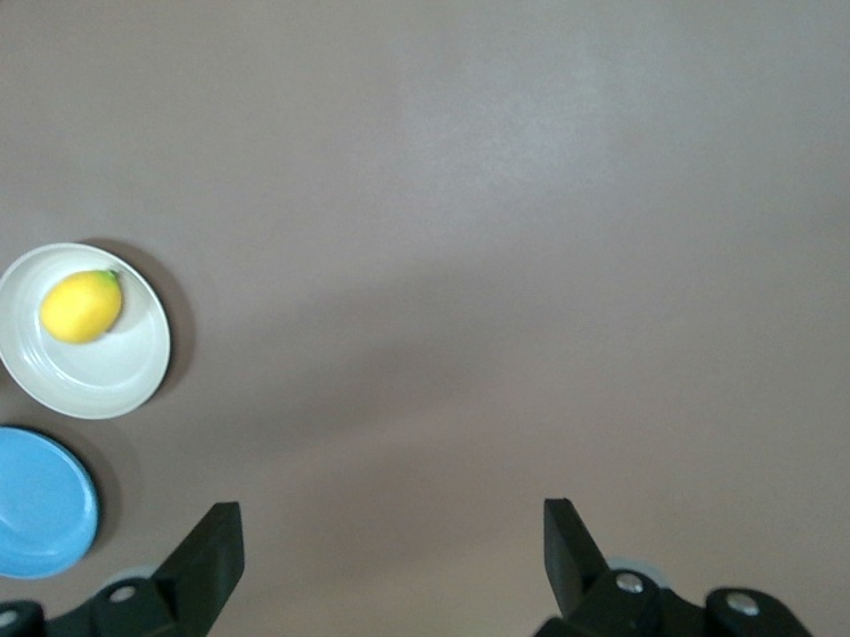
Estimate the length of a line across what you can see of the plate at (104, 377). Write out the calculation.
Actual size ≈ 19.5 cm
Edges: (84, 417), (85, 246)
Size in the image = √((85 - 84)² + (417 - 246)²) = 171 px
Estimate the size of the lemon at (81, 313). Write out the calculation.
Actual size ≈ 7.2 cm
Edges: (81, 272), (81, 343)
Size in the image = 343 - 272 = 71 px
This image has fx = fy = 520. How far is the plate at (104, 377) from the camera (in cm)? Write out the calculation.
Depth = focal length × actual size / size in the image = 520 × 19.5 / 171 = 59.3 cm
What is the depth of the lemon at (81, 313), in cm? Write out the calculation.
Depth = focal length × actual size / size in the image = 520 × 7.2 / 71 = 52.7 cm
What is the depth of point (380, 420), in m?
0.59
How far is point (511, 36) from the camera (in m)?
0.50
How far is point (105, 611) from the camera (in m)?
0.10
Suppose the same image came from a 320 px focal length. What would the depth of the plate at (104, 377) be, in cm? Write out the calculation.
Depth = focal length × actual size / size in the image = 320 × 19.5 / 171 = 36.5 cm
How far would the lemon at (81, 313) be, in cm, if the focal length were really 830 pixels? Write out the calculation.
Depth = focal length × actual size / size in the image = 830 × 7.2 / 71 = 84.2 cm
